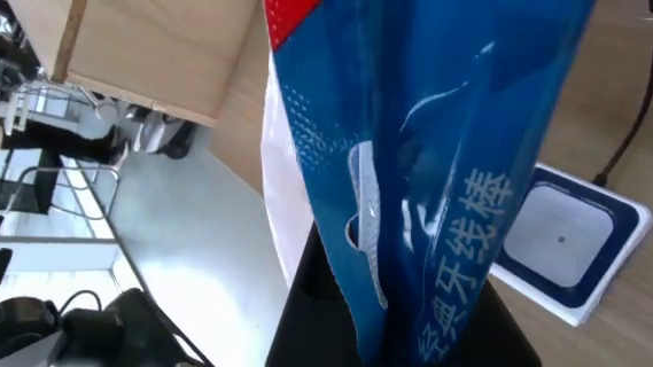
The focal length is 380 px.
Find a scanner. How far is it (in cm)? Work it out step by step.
Pixel: (566, 234)
Edges: (545, 307), (597, 186)
Size in the image = sqrt((597 - 545)**2 + (307 - 186)**2) = 132 px
Physical size ~ 10.0 cm
Distance = focal length * physical size / size in the image = 380 * 10.0 / 132 = 28.8 cm
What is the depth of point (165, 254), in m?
2.281
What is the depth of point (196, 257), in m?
2.068
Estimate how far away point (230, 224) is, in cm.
193.0
